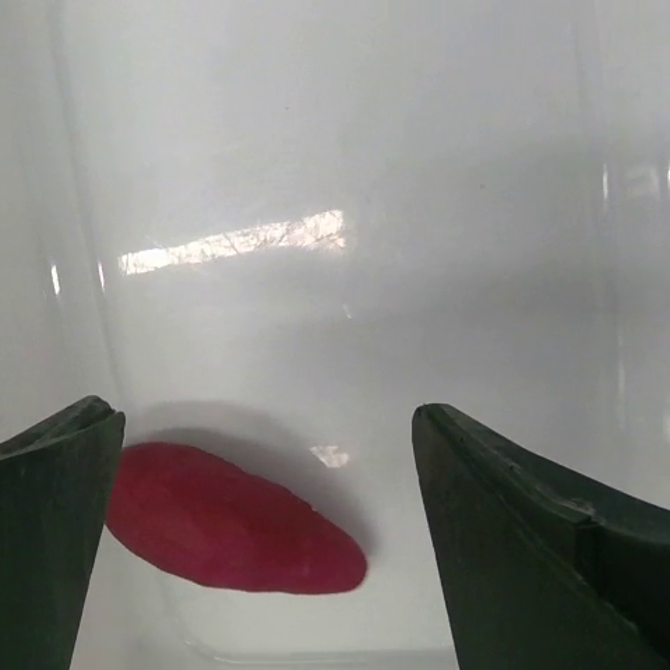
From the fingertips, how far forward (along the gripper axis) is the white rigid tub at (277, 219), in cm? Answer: 10.3 cm
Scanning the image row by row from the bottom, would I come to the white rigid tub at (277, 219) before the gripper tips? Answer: no
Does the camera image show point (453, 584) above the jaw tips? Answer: no
